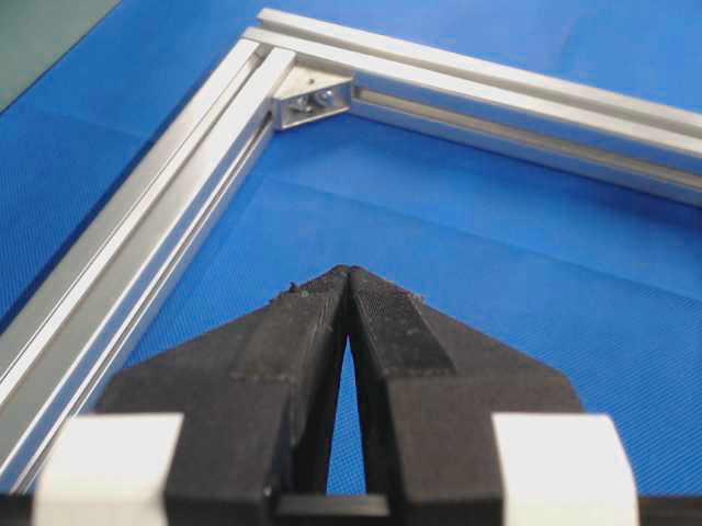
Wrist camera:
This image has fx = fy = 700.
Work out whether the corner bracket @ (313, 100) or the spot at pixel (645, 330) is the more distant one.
Looks like the corner bracket @ (313, 100).
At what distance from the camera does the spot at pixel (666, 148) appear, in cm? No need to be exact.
I'd say 30cm.
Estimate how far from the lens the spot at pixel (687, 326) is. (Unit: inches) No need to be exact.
Depth: 11in.
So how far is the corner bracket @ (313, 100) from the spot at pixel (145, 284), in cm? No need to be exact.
They're about 13cm apart.
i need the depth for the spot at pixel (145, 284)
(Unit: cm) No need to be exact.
25cm from the camera.
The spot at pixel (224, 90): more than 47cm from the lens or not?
No
